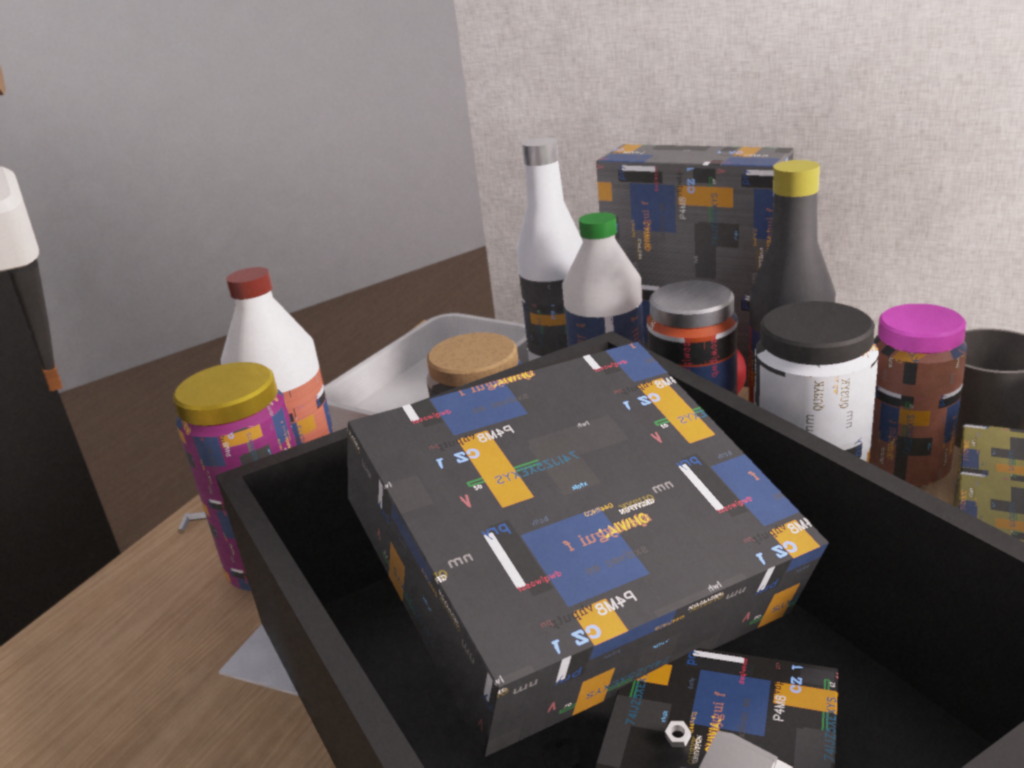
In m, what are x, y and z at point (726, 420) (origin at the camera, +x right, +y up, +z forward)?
(0.135, -0.023, 0.572)

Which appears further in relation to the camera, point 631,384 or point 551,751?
point 631,384

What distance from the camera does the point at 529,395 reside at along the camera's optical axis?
51.7 centimetres

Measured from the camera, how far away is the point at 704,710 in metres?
0.43

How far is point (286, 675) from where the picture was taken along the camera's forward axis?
0.57 meters

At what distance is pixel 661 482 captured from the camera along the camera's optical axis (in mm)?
478

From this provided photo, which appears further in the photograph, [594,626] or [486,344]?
[486,344]

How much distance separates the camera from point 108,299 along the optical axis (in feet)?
9.85

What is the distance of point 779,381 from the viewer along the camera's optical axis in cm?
57.5

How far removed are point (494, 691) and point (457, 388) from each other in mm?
276

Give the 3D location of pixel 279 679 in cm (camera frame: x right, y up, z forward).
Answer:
(-14.5, -18.4, 56.7)

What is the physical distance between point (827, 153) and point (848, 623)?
0.57 m

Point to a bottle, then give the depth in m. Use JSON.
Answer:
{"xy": [544, 249], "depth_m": 0.794}

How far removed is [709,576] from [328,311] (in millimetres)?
3064

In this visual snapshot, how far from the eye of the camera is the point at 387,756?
1.168ft

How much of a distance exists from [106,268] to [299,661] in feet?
9.21

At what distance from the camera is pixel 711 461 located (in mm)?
494

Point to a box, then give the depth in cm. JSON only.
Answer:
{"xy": [571, 535], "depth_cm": 44.4}

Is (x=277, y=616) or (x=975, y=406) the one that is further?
(x=975, y=406)
